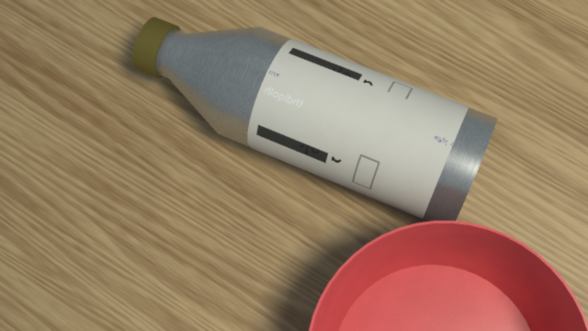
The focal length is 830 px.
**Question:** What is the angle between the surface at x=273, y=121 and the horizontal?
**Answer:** 41 degrees

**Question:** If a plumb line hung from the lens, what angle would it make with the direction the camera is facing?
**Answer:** 16 degrees

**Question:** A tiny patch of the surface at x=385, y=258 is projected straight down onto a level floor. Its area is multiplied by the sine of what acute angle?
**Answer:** 11 degrees

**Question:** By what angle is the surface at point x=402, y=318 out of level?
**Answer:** 0 degrees

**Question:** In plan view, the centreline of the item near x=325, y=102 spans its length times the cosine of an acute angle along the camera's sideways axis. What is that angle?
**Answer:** 24 degrees

